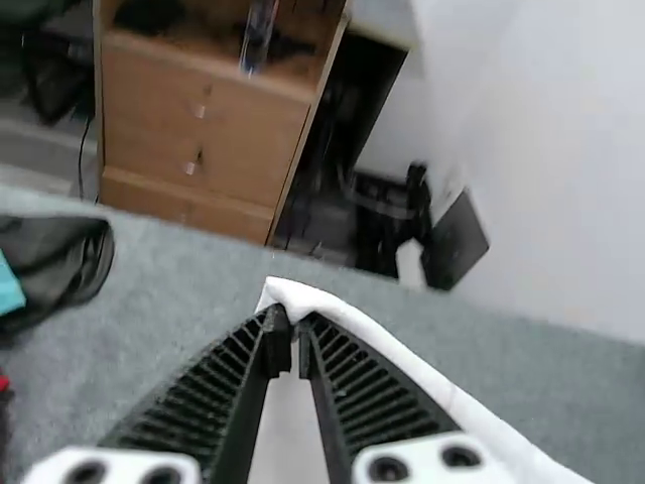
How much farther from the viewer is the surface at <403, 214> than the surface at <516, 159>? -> 62.2 cm.
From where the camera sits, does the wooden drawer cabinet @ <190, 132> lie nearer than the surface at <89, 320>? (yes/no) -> No.
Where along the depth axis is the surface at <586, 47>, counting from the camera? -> 93.8 cm.
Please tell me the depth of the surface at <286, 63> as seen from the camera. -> 115.5 cm.
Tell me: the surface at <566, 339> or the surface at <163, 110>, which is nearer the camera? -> The surface at <566, 339>.
